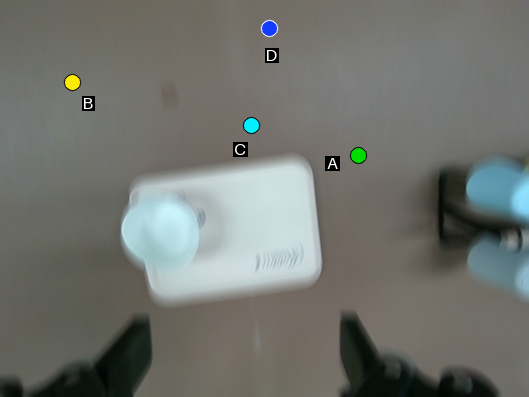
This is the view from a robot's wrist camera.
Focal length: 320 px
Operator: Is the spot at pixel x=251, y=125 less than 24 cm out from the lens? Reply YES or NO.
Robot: NO.
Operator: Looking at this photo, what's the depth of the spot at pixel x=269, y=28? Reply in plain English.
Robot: Measured from the camera, the spot at pixel x=269, y=28 is 49.0 cm away.
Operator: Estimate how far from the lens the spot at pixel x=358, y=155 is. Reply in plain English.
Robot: From the viewpoint of this photo, the spot at pixel x=358, y=155 is 53.7 cm away.
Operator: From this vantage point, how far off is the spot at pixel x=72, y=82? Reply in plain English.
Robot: In this image, the depth of the spot at pixel x=72, y=82 is roughly 49.6 cm.
